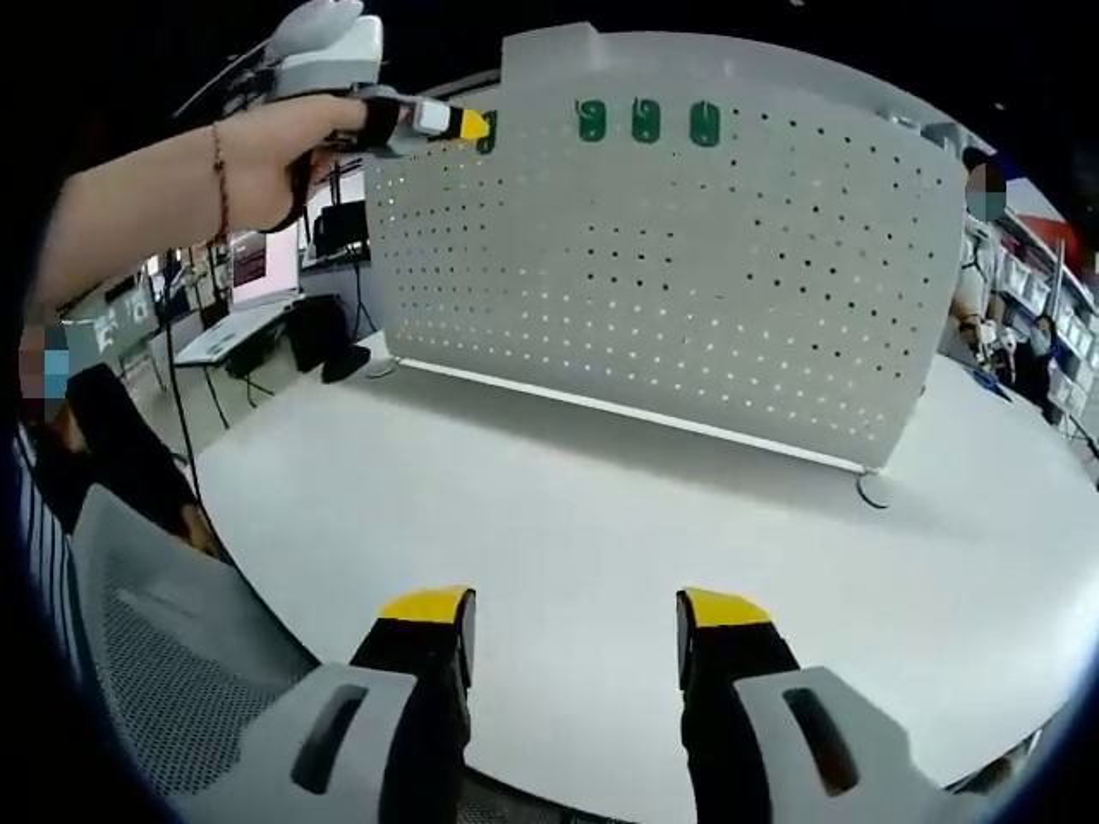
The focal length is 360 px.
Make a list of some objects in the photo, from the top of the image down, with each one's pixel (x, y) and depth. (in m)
green hook: [646, 114]; 0.230 m
green hook: [591, 114]; 0.246 m
white pegboard: [734, 254]; 0.276 m

